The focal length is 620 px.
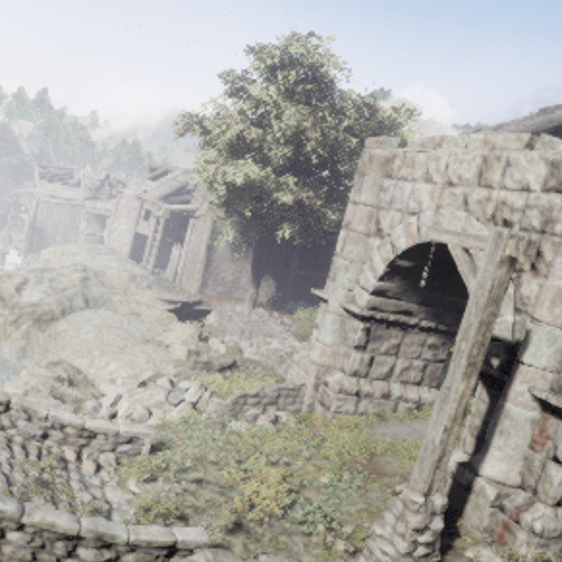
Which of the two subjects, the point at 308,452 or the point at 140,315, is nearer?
the point at 308,452

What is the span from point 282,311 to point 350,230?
18074 mm

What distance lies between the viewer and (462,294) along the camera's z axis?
14456 mm

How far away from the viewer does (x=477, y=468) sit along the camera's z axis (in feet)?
31.6

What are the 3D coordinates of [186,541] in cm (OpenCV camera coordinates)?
(-134, 370, 830)

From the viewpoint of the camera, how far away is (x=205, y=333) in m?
23.3

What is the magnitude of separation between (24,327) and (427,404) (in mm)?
14844

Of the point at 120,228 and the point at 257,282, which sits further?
the point at 120,228

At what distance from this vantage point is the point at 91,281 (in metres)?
26.4

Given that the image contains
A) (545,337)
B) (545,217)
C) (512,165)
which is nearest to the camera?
(545,337)

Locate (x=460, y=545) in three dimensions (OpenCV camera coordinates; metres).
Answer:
(2.62, 3.92, 9.01)

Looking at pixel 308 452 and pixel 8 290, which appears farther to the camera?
pixel 8 290

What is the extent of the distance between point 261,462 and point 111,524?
13.0 ft

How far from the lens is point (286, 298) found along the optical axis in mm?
37646

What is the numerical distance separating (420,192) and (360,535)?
689 cm

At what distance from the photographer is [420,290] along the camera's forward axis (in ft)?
45.9

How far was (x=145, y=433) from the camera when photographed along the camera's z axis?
38.5ft

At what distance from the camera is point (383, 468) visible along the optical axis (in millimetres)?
11503

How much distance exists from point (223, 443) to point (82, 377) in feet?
17.8

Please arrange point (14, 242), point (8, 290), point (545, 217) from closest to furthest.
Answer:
point (545, 217) → point (8, 290) → point (14, 242)

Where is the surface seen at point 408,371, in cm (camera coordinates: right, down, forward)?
(292, 218, 1463)

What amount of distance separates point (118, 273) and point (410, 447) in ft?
63.2

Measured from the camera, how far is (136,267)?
117 ft
